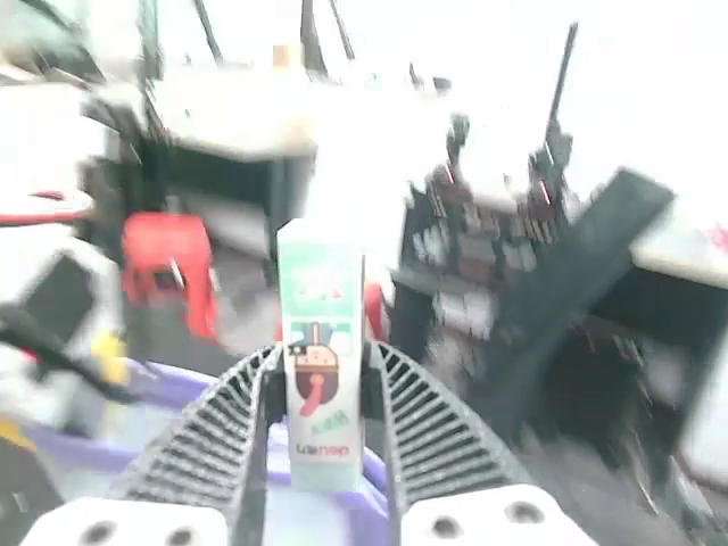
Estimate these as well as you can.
The point at (411, 406) lies at a distance from the small white-and-green rectangular block at (322, 331) of about 2.7 centimeters.
The image puts the point at (225, 465) at a depth of 8.9 centimeters.
The small white-and-green rectangular block at (322, 331) lies at roughly 11.8 centimeters from the camera.
